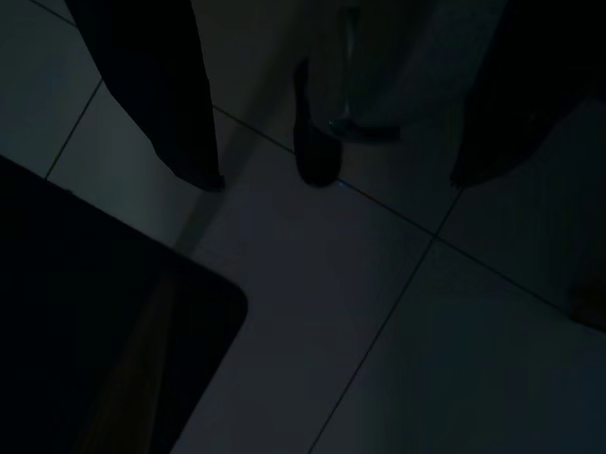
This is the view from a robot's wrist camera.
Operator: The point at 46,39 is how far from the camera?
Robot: 598 mm
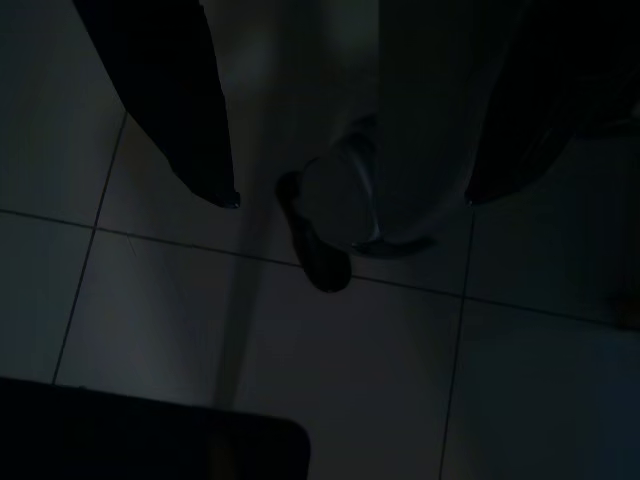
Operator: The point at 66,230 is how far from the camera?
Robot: 578 mm
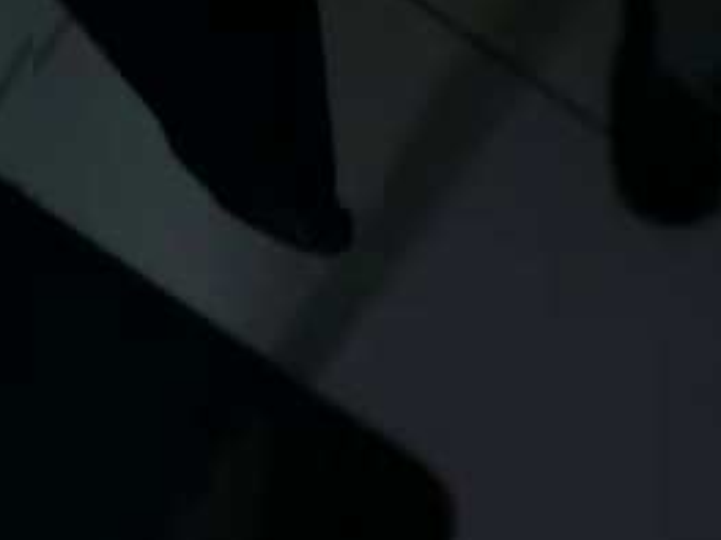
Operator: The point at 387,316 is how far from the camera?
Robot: 653 mm
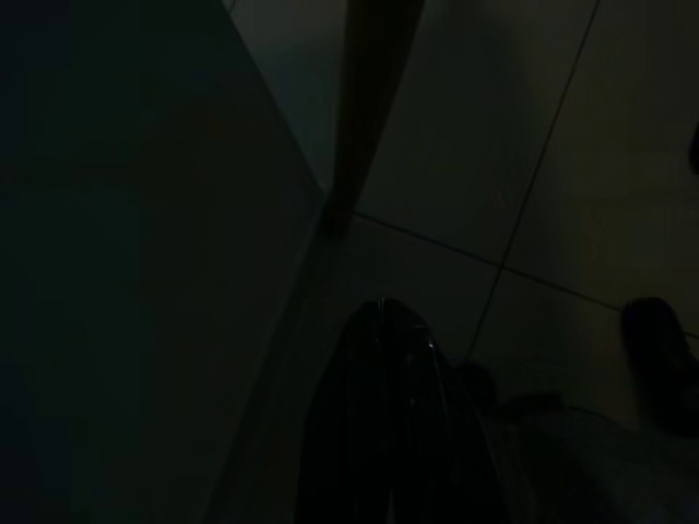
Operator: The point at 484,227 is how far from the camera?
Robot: 645 mm
